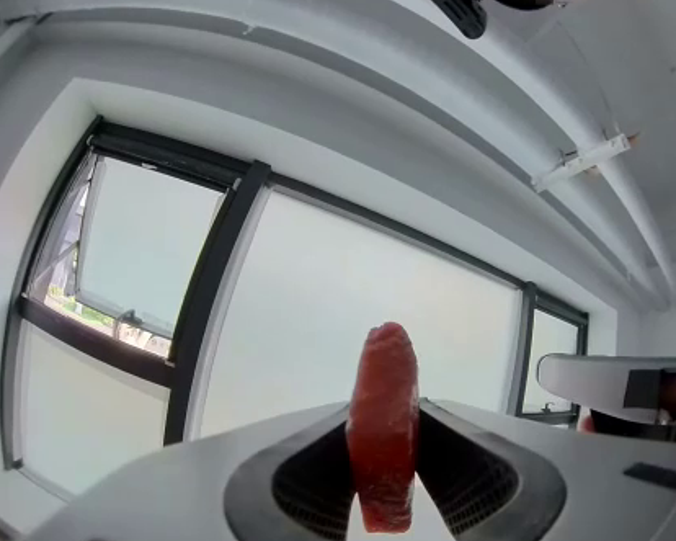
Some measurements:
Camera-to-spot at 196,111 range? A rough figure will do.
The spot at 196,111 appears at a camera distance of 29 in.
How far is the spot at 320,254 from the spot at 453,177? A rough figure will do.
The straight-line distance between the spot at 320,254 and the spot at 453,177 is 25 in.
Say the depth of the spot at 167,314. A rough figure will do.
The spot at 167,314 sits 38 in from the camera.
